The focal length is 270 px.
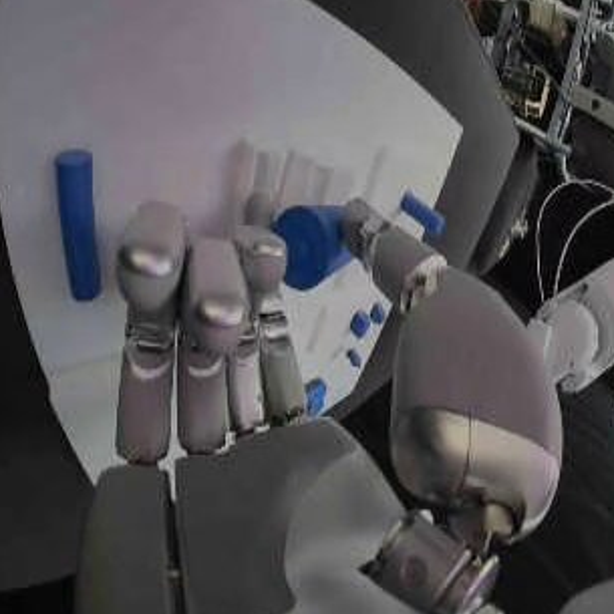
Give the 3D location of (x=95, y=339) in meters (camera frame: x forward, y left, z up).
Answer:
(0.125, 0.119, -0.018)

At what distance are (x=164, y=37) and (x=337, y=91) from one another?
10.0 cm

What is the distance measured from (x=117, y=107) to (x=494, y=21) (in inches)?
69.73

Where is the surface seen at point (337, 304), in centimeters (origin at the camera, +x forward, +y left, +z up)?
(26.8, -3.0, 0.1)

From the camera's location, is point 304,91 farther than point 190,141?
Yes

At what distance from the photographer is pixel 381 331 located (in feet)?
1.382

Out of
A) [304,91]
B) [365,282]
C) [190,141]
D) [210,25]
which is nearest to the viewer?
[210,25]

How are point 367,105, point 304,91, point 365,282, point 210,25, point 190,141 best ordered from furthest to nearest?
point 365,282, point 367,105, point 304,91, point 190,141, point 210,25

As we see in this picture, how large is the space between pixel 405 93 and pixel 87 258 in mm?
220

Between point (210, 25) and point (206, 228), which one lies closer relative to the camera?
point (210, 25)

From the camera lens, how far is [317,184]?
167 mm

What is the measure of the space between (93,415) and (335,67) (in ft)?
0.776

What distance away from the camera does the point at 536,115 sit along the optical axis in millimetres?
1233

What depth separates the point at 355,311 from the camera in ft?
0.988

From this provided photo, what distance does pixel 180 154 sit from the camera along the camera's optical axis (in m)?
0.105

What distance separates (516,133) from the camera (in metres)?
0.447

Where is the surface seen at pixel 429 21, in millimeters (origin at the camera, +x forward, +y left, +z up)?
(146, -96, 174)

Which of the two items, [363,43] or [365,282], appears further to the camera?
[365,282]

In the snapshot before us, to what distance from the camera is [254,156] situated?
0.424ft

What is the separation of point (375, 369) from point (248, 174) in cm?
46.2

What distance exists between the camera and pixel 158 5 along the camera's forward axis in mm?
65

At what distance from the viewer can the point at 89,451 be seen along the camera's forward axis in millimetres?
158

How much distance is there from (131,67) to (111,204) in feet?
0.156
